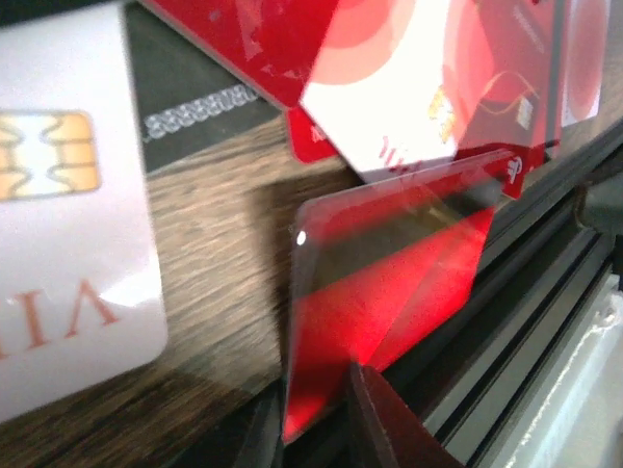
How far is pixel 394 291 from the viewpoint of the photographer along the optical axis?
0.09 metres

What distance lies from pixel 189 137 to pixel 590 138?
0.685ft

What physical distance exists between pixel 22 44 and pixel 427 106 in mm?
74

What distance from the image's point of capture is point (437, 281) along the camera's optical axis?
108 mm

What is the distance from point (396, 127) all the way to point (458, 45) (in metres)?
0.03

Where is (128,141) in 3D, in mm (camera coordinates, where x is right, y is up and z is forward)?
(-22, 11, 48)

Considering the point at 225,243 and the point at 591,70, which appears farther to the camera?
the point at 591,70

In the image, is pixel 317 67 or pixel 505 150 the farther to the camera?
pixel 505 150

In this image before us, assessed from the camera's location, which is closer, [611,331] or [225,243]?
[225,243]

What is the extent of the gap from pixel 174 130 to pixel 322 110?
1.04 inches

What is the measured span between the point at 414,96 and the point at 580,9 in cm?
11.9

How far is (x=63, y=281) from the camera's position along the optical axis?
45 mm

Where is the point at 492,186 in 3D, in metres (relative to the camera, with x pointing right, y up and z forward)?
(0.051, 0.013, 0.115)

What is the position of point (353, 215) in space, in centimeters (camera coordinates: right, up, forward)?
(0.7, 0.3, 7.3)

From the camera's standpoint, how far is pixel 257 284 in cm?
6.7

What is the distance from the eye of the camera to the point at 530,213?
0.17 m

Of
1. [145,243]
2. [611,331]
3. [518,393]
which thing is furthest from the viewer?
[611,331]

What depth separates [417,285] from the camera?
0.10m

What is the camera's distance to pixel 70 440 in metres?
0.05

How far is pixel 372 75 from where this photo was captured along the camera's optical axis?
0.250ft

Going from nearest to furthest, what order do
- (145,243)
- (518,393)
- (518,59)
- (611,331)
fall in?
(145,243)
(518,59)
(518,393)
(611,331)

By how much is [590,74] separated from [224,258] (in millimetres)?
191

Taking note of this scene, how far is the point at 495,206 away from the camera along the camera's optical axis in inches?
4.76
